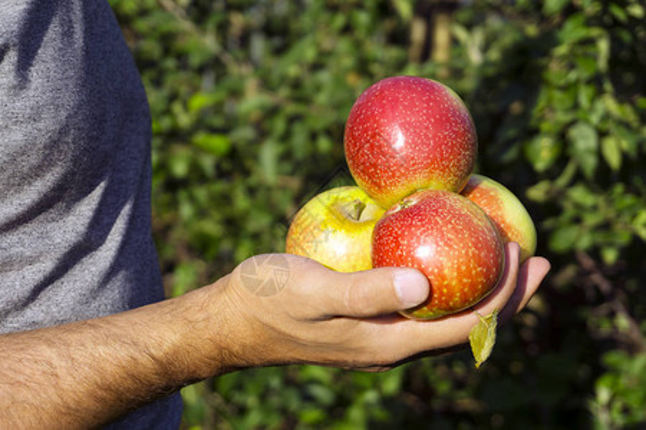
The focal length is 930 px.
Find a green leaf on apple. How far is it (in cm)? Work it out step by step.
Location: (483, 337)
Opposite edges: (477, 367), (493, 311)
Span in the image = √((493 - 477)² + (367 - 311)²) = 58 px
Actual span ≈ 3.3 cm
Distance from the camera = focal length · actual span / span in the image = 930 · 3.3 / 58 = 52.9 cm
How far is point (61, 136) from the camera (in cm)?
53.0
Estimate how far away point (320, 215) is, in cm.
57.7
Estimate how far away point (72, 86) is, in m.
0.536
